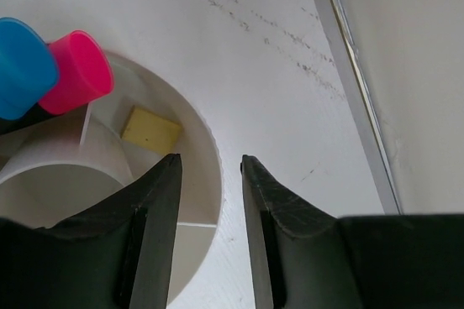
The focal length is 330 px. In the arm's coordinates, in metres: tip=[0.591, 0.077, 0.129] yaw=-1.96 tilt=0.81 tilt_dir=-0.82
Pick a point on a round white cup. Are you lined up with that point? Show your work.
Round white cup: pixel (34, 184)
Spot straight below the gripper: (171, 133)
Offset right in the image ≈ -0.079 m
Offset up in the image ≈ -0.017 m
Image right, in the arm's axes = (cos(yaw), sin(yaw)) = (cos(-1.96), sin(-1.96)) = (-0.379, -0.925)
Image up, in the arm's axes = (-sin(yaw), cos(yaw)) = (0.925, -0.379)
Move = offset right × image right + offset up × image up = -0.079 × (-0.379, -0.925) + (-0.017) × (0.925, -0.379) = (0.014, 0.080) m
New position = tip + move = (0.591, 0.077) + (0.014, 0.080) = (0.605, 0.157) m
Length of the move = √(0.014² + 0.080²) = 0.081 m
Lined up (within 0.02 m)? 0.081 ≥ 0.02, so no
